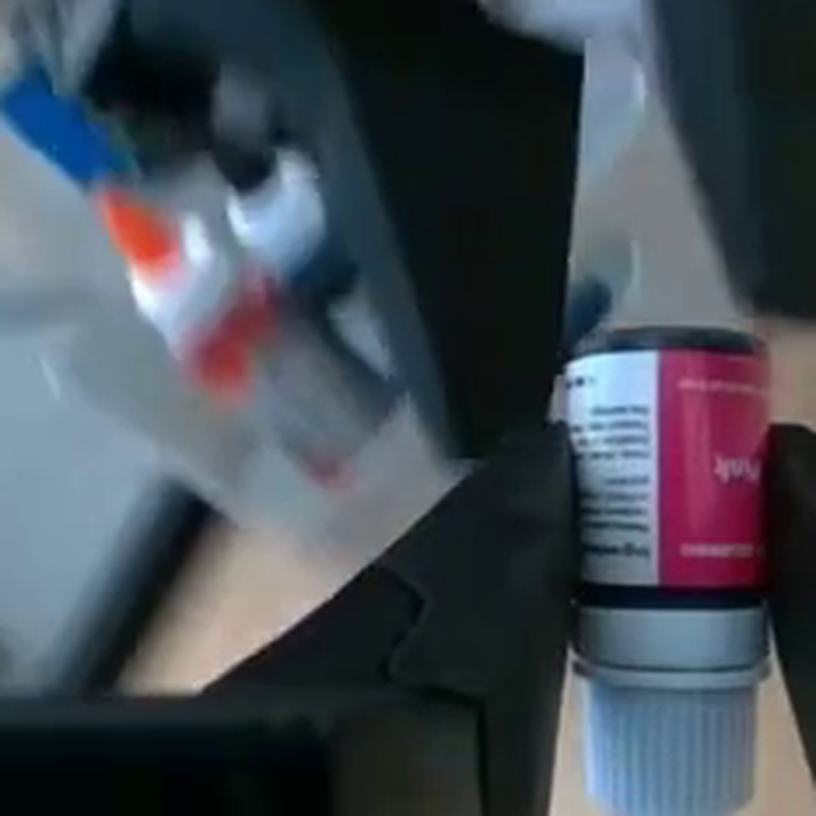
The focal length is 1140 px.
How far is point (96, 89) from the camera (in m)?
0.181
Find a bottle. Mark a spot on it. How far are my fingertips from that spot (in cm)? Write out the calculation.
Where the fingertips would meet: pixel (671, 485), depth ≈ 11.0 cm
Bottle: pixel (288, 383), depth ≈ 32.3 cm
Ahead = object depth − fingertip depth = 32.3 − 11.0 = 21.3 cm
Right of the fingertips ≈ -8.9 cm
Down from the fingertips ≈ 0.9 cm
Total distance = √(ahead² + right² + down²) = √(21.3² + (-8.9)² + 0.9²) = 23.1 cm
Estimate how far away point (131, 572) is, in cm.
37.4
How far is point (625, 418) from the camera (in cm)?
9.9
